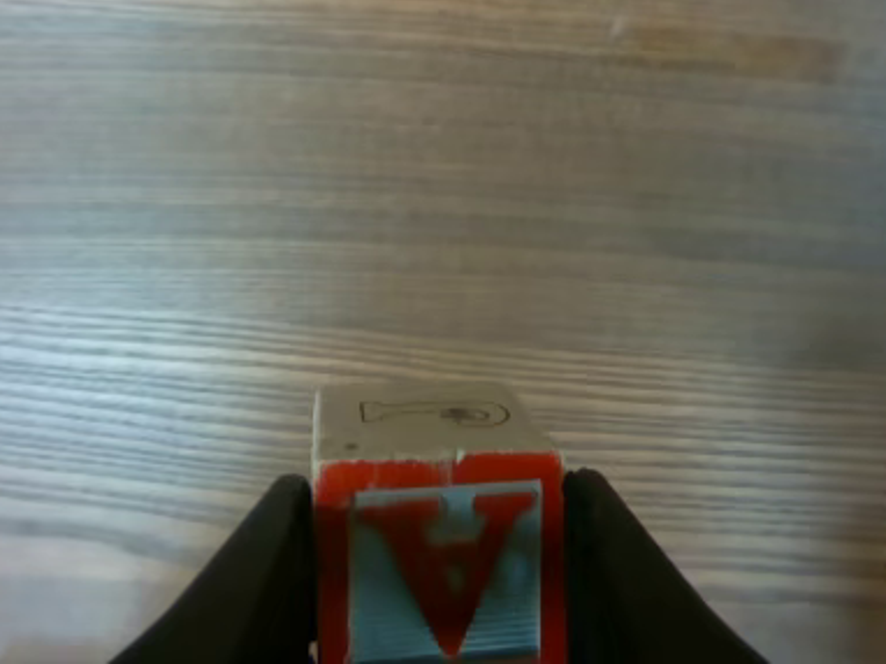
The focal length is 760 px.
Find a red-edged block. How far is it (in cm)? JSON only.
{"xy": [434, 463], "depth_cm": 8.3}
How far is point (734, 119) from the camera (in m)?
0.289
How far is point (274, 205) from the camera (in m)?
0.299
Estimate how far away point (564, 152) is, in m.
0.293
